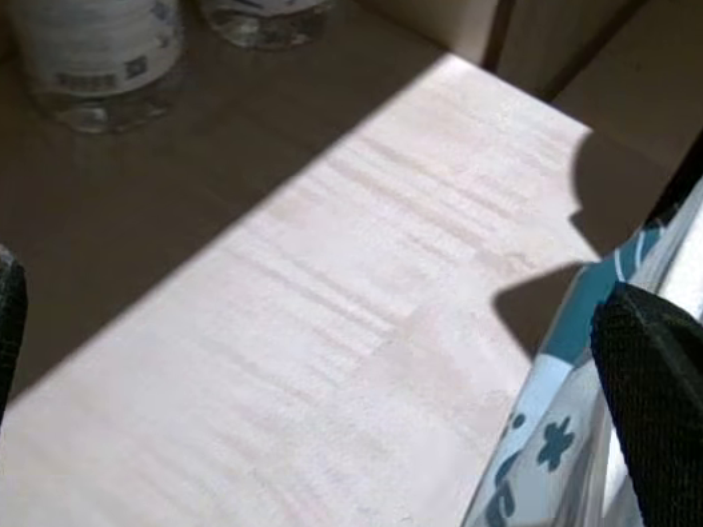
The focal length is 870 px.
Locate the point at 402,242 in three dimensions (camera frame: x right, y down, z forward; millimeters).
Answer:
(18, -8, 348)

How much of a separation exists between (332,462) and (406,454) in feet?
0.082

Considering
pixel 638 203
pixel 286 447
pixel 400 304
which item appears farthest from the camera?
pixel 638 203

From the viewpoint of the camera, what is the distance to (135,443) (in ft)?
0.921

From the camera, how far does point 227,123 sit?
1.238ft

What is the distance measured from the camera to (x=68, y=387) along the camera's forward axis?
0.290 m

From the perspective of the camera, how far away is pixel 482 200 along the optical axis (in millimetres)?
365

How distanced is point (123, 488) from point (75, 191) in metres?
0.132

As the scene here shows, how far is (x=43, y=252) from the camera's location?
0.326 metres

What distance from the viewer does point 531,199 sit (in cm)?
36.8

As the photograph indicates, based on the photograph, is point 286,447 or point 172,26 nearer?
point 286,447

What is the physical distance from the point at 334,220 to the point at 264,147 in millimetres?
49

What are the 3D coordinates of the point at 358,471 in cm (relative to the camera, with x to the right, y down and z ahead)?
(0.2, 6.9, 28.6)

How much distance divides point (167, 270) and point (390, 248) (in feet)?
0.285

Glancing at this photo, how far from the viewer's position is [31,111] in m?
0.372

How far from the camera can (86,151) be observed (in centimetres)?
35.9

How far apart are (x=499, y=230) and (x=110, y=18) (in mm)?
171

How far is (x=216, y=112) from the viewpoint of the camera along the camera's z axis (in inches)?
15.01

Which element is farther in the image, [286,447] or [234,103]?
[234,103]

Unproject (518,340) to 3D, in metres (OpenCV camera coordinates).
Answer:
(0.059, 0.029, 0.326)

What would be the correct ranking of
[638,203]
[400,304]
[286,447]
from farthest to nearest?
[638,203] > [400,304] > [286,447]

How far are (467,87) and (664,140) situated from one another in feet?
3.893
